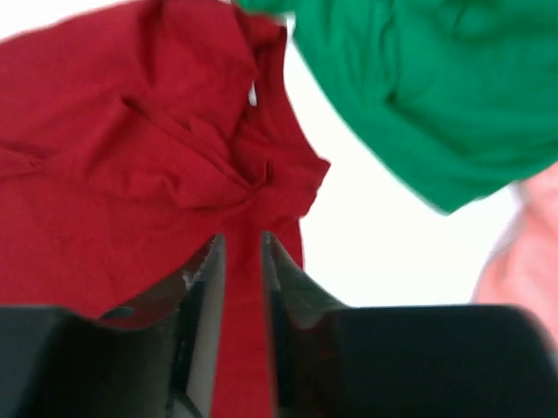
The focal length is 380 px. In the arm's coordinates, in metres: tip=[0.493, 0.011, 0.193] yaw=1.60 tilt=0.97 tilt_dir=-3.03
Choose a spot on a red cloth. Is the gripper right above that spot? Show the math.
Red cloth: pixel (111, 144)
Spot straight below the gripper: (275, 233)
Error right in the image: about -0.132 m
Error up in the image: about 0.075 m
Image right, in the arm's axes = (cos(yaw), sin(yaw)) = (cos(1.60), sin(1.60)) = (-0.029, 1.000)
Image up, in the arm's axes = (-sin(yaw), cos(yaw)) = (-1.000, -0.029)
Move = error right * image right + error up * image up = -0.132 * (-0.029, 1.000) + 0.075 * (-1.000, -0.029) = (-0.071, -0.134) m
Target = tip + move = (0.493, 0.011) + (-0.071, -0.134) = (0.422, -0.123) m
Length of the move = sqrt((-0.071)^2 + (-0.134)^2) = 0.152 m
Lined up (within 0.02 m)? 0.152 >= 0.02, so no
